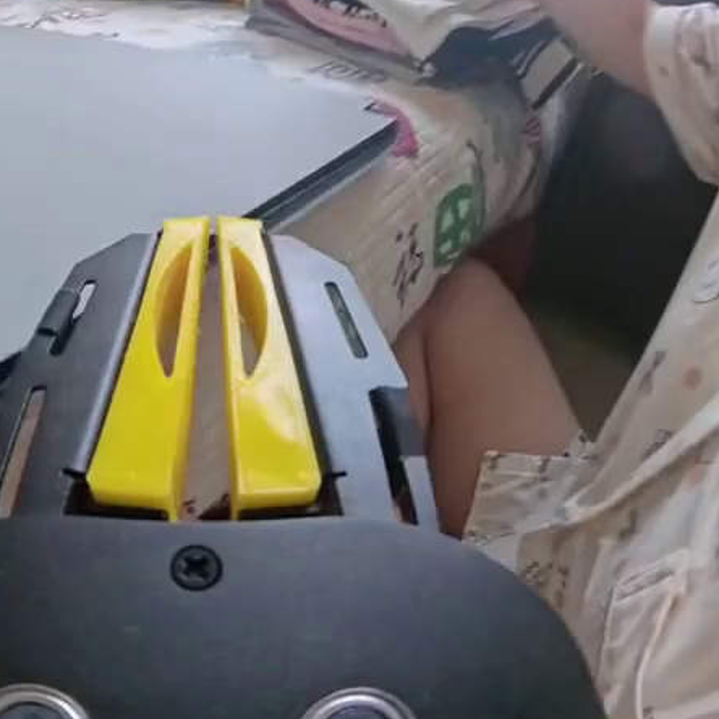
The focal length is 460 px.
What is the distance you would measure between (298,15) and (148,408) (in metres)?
0.86

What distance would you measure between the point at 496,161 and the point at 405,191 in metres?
0.28

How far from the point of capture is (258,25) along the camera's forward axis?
0.73 m

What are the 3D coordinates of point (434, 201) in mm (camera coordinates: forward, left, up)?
(437, -79, 149)

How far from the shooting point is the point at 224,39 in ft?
2.15

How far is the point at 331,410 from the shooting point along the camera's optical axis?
8.2 centimetres

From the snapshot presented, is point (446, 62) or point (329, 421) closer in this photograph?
point (329, 421)

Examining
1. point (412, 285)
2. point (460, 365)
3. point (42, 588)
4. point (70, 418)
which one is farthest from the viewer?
point (460, 365)

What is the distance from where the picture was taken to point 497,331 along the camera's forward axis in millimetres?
608

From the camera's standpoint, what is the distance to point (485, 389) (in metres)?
0.59

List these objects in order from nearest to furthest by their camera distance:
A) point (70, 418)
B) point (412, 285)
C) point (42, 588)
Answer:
point (42, 588), point (70, 418), point (412, 285)

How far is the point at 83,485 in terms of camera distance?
6.3 centimetres

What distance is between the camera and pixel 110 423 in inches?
2.72

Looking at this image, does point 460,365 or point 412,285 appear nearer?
point 412,285

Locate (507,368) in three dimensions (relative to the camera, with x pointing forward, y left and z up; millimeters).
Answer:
(601, -192, -19)

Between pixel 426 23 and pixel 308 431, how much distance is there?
0.66 metres

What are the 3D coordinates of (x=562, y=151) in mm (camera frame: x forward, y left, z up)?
(844, -438, 379)

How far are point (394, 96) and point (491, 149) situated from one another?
152 millimetres

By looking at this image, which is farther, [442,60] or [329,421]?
[442,60]

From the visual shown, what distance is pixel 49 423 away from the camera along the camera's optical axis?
0.213ft

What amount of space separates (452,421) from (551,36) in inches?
23.45

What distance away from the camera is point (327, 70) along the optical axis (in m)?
0.57

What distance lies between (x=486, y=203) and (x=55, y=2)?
5.738 ft
